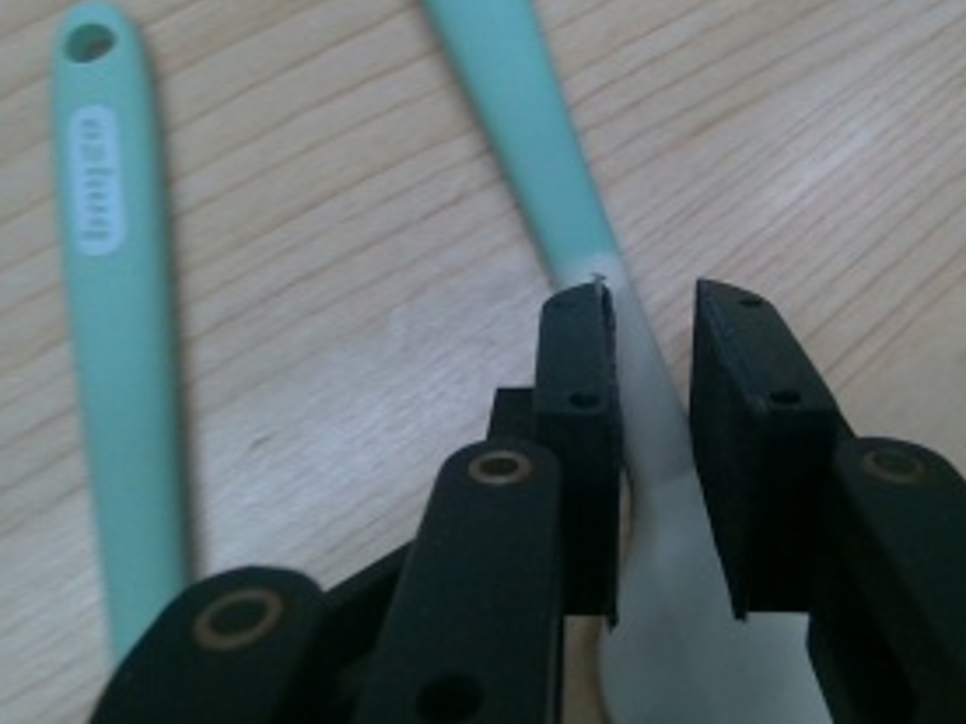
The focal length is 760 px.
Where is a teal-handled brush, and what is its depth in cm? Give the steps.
Location: (110, 145)
Edges: (73, 333), (174, 324)
Apparent size = √((174 − 73)² + (333 − 324)²) = 101 px
Physical size ≈ 1.4 cm
Distance from the camera = focal length × physical size / apparent size = 760 × 1.4 / 101 = 10.5 cm
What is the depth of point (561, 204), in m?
0.117
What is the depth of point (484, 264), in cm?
12.0
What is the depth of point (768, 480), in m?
0.073
